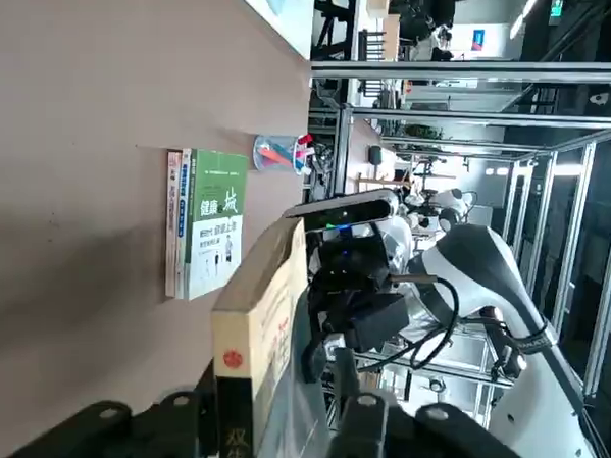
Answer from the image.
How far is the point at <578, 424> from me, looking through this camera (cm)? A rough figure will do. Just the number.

50

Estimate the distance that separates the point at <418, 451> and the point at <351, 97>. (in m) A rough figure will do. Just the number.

1.87

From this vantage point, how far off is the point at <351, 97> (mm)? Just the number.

1832

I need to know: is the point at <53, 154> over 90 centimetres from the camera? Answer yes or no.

no

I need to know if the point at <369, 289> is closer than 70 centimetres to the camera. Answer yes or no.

yes

